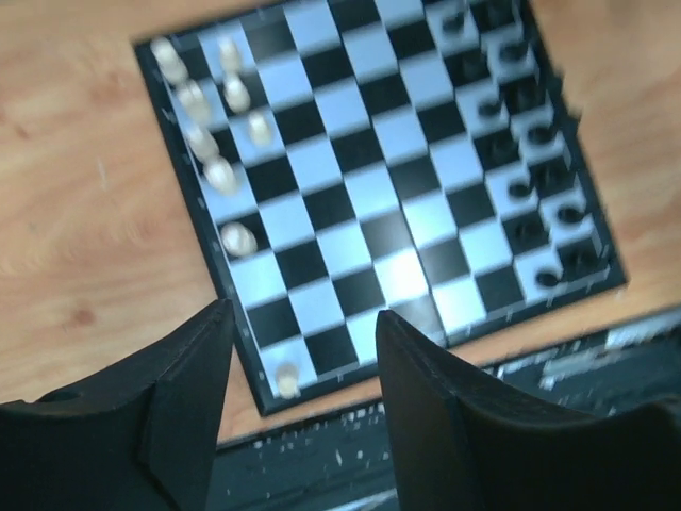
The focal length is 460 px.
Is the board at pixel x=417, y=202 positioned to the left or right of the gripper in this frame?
right
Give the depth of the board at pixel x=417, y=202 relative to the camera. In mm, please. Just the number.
326
